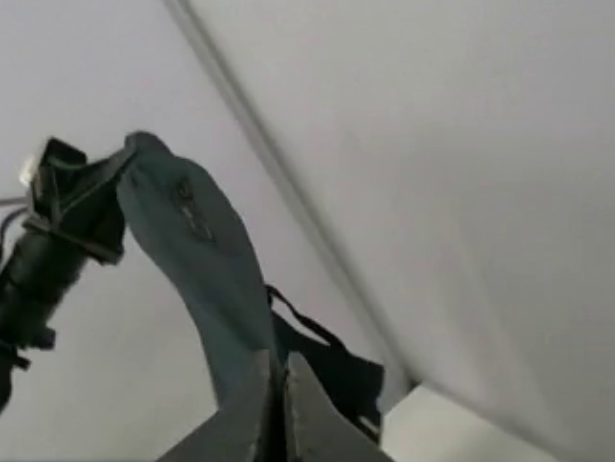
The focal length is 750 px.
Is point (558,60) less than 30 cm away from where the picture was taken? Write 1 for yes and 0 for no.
0
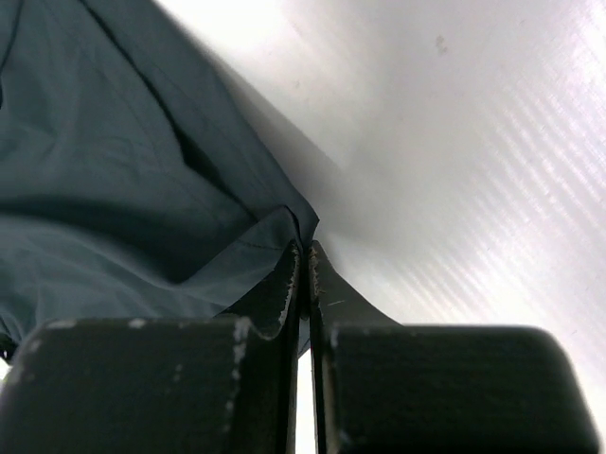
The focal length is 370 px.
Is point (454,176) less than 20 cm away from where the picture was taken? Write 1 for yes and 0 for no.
1
